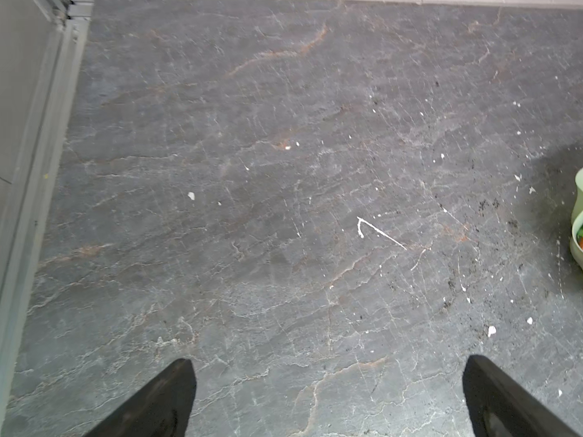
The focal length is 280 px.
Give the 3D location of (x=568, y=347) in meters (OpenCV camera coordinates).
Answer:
(0.318, 0.139, 0.277)

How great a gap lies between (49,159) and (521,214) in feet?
1.92

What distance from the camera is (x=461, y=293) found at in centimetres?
30.1

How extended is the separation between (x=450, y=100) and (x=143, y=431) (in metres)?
0.47

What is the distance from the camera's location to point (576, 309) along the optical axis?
0.950ft

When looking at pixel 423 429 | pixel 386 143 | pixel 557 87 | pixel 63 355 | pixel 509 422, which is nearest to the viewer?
pixel 509 422

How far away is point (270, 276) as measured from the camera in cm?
31.4

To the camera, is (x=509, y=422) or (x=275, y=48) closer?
(x=509, y=422)

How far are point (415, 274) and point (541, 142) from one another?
0.933 ft

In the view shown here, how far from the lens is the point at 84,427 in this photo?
0.28m

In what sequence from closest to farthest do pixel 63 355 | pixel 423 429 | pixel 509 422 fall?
pixel 509 422 < pixel 423 429 < pixel 63 355

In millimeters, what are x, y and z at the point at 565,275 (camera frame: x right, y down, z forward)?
(341, 66, 303)

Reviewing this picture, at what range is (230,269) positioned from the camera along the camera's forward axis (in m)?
0.32

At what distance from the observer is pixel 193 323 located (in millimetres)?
302

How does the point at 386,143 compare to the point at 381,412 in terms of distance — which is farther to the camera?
the point at 386,143

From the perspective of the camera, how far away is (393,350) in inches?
11.20

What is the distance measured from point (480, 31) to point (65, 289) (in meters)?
0.67

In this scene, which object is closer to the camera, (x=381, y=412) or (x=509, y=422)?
(x=509, y=422)

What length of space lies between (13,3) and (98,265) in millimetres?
348

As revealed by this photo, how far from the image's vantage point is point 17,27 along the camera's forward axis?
0.41 meters

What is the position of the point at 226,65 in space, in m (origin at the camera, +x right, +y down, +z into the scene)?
(-0.087, -0.202, 0.413)

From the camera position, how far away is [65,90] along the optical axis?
0.40 m

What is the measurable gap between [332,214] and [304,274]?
0.07m
